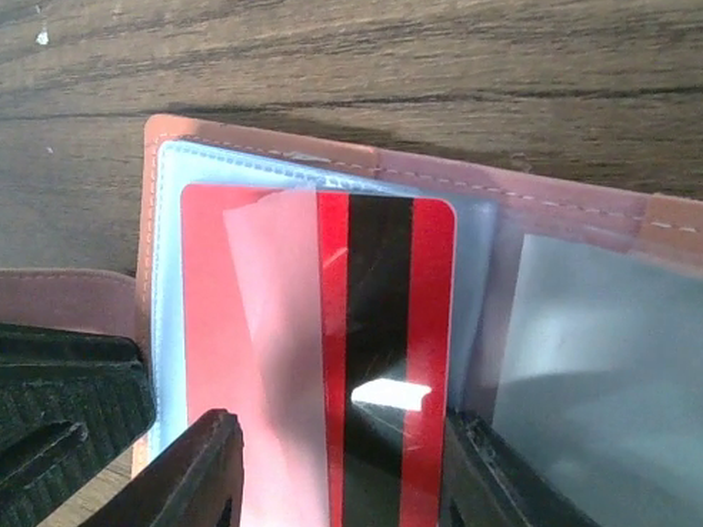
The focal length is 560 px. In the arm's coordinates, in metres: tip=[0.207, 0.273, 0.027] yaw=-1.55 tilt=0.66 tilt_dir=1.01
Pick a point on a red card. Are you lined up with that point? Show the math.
Red card: pixel (386, 252)
Going straight down, the gripper lands at: (340, 445)
Offset right in the image ≈ 0.010 m
Offset up in the image ≈ 0.034 m
Image right, in the arm's axes = (cos(yaw), sin(yaw)) = (cos(-1.55), sin(-1.55)) = (0.021, -1.000)
Image up, in the arm's axes = (-sin(yaw), cos(yaw)) = (1.000, 0.021)
Move = offset right × image right + offset up × image up = 0.010 × (0.021, -1.000) + 0.034 × (1.000, 0.021) = (0.034, -0.009) m
New position = tip + move = (0.207, 0.273) + (0.034, -0.009) = (0.241, 0.264) m
Length of the move = √(0.034² + (-0.009)²) = 0.035 m
Lined up (within 0.02 m)? 0.035 ≥ 0.02, so no
